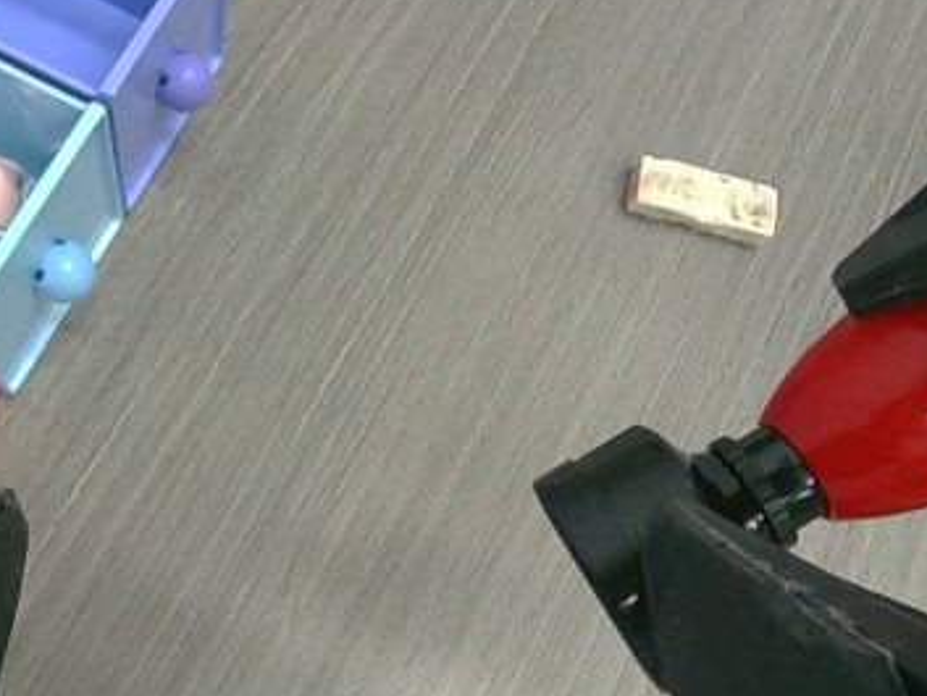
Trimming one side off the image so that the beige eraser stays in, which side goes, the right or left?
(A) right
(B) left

B

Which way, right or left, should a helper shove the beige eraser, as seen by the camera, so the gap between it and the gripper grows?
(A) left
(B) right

B

